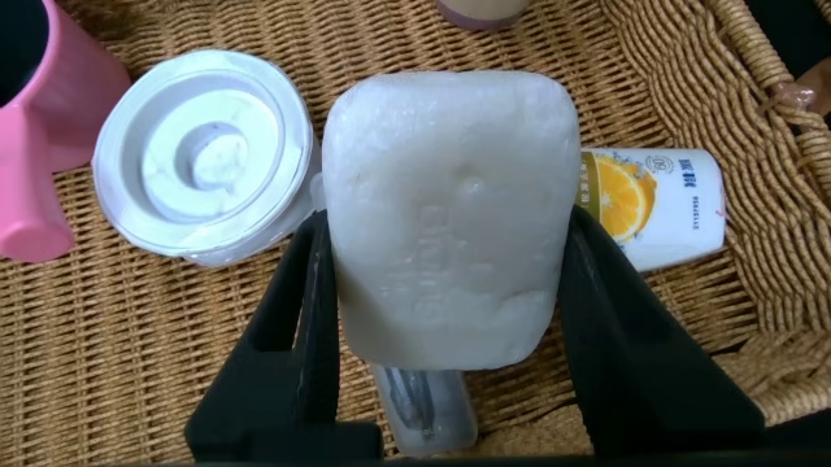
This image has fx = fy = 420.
Q1. Is the white soap block at x=451, y=144 less than 4 cm in width?
A: No B: Yes
A1. A

Q2. The pink mug is fixed in place; which horizontal direction should the white soap block at x=451, y=144 be shifted to reach it?
A: right B: left
A2. B

Q3. Would carrying the white soap block at x=451, y=144 to the pink mug move it farther from the camera or closer to the camera?
A: closer B: farther
A3. B

